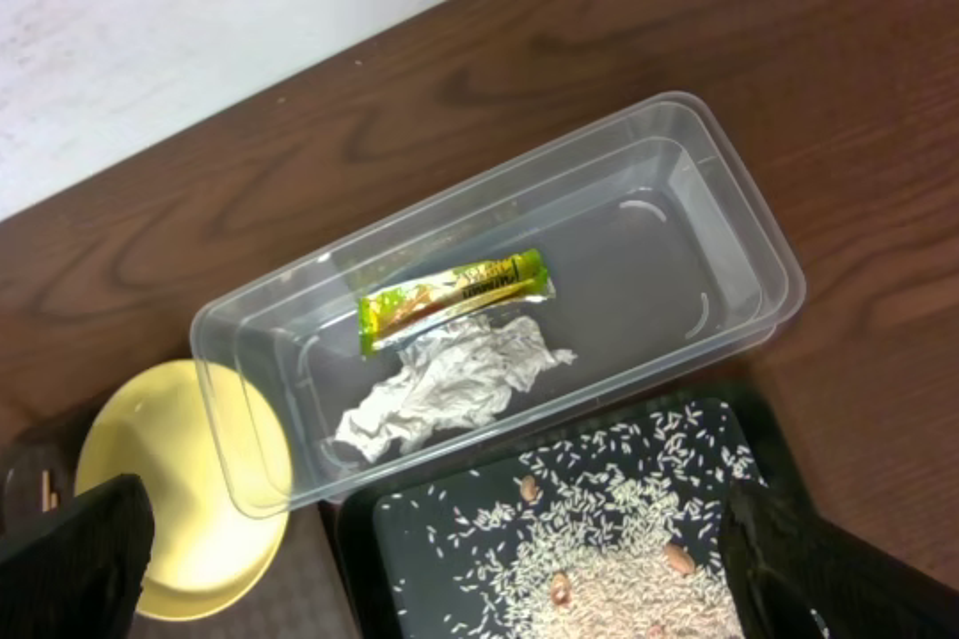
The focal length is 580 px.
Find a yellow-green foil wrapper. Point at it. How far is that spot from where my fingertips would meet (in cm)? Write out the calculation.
Where the fingertips would meet: pixel (427, 528), depth ≈ 9.5 cm
Yellow-green foil wrapper: pixel (416, 304), depth ≈ 39.4 cm
Ahead = object depth − fingertip depth = 39.4 − 9.5 = 29.9 cm
Right of the fingertips ≈ -0.8 cm
Down from the fingertips ≈ -4.3 cm
Distance = √(ahead² + right² + down²) = √(29.9² + (-0.8)² + (-4.3)²) = 30.2 cm
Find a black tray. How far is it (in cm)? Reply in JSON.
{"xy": [364, 549], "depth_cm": 39.9}
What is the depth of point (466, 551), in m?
0.383
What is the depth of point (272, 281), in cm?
36.2
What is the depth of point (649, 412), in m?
0.367
